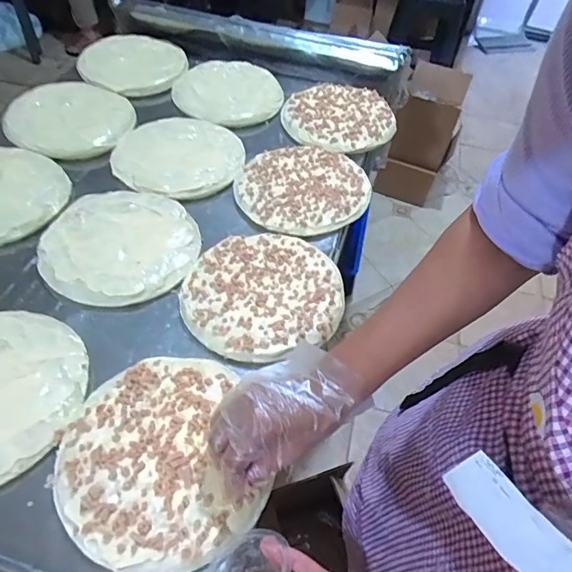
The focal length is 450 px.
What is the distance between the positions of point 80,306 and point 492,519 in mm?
466

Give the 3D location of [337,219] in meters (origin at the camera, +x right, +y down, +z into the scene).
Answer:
(0.074, -0.095, 0.651)

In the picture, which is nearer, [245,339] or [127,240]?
[245,339]

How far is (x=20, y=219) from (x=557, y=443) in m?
0.633

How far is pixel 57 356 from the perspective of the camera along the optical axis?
0.481 metres

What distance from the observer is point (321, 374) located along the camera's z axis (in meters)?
0.392

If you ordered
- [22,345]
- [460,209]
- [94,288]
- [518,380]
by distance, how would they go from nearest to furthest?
[518,380] → [22,345] → [94,288] → [460,209]

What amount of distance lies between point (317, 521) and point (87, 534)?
612mm

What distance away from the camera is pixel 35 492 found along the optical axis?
40.4 centimetres

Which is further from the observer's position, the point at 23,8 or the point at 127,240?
the point at 23,8

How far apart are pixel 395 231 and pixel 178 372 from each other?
1.404 metres

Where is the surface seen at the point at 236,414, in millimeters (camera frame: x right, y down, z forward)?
(-40, 104, 367)

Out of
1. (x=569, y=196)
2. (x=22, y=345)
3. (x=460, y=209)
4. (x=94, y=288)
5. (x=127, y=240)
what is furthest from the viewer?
(x=460, y=209)

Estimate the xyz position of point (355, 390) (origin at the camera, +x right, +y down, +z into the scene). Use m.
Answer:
(0.058, 0.088, 0.382)

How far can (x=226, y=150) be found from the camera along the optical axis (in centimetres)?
73.9

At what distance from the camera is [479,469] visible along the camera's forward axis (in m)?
0.269

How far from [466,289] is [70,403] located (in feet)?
1.281

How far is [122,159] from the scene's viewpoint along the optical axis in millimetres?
694

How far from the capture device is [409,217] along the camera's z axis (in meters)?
1.849

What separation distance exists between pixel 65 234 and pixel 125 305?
0.138 m

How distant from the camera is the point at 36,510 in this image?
397mm

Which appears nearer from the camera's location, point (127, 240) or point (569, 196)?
point (569, 196)

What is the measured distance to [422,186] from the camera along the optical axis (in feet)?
6.241
